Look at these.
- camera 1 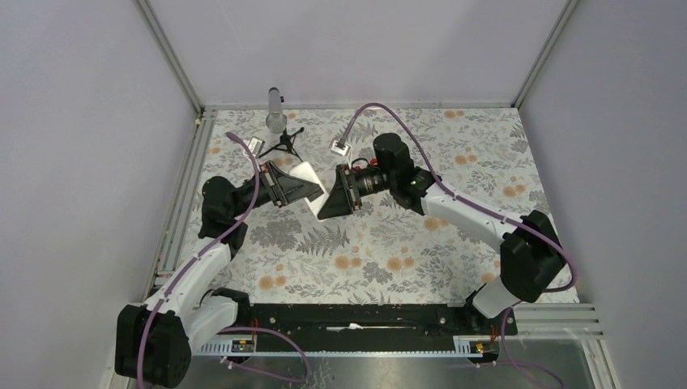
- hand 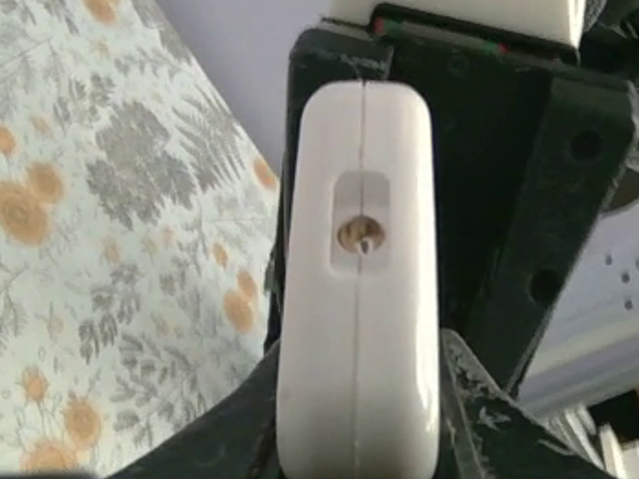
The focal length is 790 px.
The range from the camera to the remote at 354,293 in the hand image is 3.7 inches.
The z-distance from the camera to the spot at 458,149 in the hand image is 7.2 inches.
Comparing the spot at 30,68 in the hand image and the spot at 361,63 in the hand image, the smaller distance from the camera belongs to the spot at 361,63 in the hand image.
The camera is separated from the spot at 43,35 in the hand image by 24.9 inches.
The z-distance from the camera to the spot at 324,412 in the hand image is 3.4 inches.
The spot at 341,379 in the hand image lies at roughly 3.5 inches from the camera.
